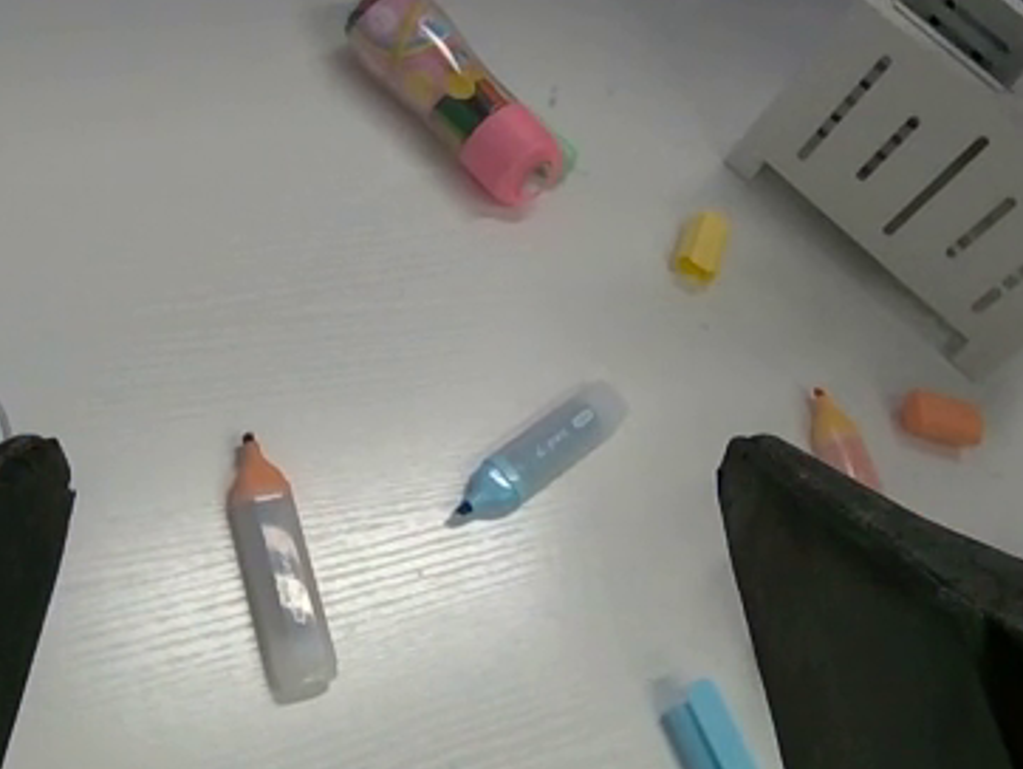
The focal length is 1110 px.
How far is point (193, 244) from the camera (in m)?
0.489
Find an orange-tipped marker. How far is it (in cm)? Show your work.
Position in the image: (261, 501)
Edge pixels: (243, 440), (310, 698)
Span in the image = √((310 - 243)² + (698 - 440)²) = 267 px
Real span ≈ 10.2 cm
Distance from the camera = focal length · real span / span in the image = 1110 · 10.2 / 267 = 42.4 cm
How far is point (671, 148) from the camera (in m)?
0.628
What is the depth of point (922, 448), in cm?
56.9
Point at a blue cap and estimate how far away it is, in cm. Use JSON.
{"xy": [699, 728], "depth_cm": 43.1}
